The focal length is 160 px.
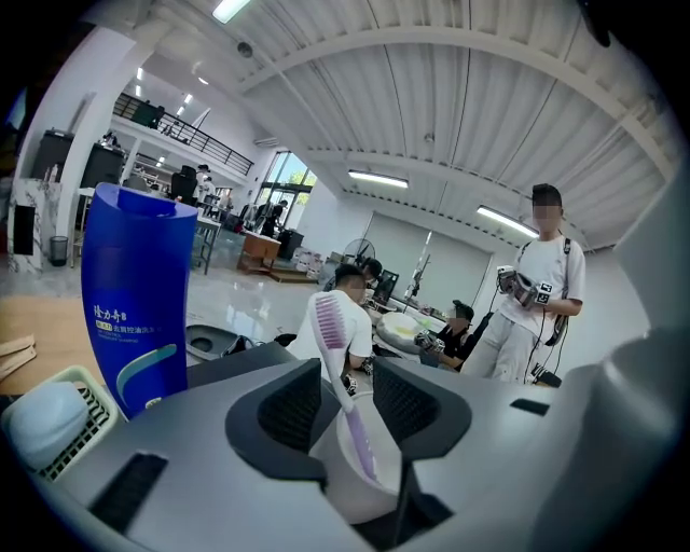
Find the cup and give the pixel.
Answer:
(361, 479)

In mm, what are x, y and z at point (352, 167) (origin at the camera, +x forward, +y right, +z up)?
(3129, 134, 2380)

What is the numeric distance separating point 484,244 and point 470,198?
156.4cm

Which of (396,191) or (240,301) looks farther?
(396,191)

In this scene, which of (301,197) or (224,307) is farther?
(301,197)

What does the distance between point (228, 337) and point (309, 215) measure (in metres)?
4.513

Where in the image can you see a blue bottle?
[134,302]

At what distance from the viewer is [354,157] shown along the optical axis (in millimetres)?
2594

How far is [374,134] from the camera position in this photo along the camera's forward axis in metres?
1.951

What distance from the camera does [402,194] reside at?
137.68 inches

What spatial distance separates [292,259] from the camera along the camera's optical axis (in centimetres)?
433.4

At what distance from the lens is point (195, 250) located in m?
2.002

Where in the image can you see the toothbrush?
[330,336]

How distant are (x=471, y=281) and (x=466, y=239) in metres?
1.065

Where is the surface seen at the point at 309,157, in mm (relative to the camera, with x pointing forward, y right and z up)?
(3008, -771, 2582)

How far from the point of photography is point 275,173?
16.817 feet

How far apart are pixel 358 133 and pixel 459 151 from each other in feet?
4.937

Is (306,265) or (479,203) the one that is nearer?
(479,203)

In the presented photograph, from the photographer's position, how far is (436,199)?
307.9cm

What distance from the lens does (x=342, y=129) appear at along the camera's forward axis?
2.068 m
